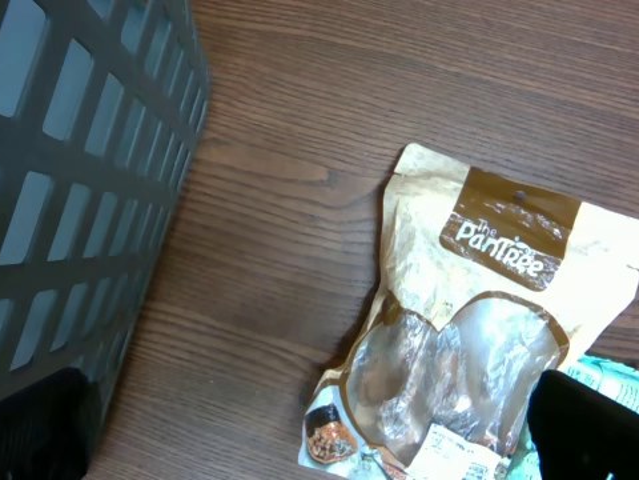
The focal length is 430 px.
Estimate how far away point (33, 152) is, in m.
0.12
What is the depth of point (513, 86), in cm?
29.8
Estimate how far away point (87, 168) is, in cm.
15.1
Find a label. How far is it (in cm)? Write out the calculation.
Position in the image: (509, 224)
Opposite edges: (457, 200), (565, 249)
Size in pixels = sqrt((565 - 457)^2 + (249 - 200)^2) = 119 px
Actual size: about 7.0 cm
Depth = focal length * actual size / size in pixels = 430 * 7.0 / 119 = 25.3 cm
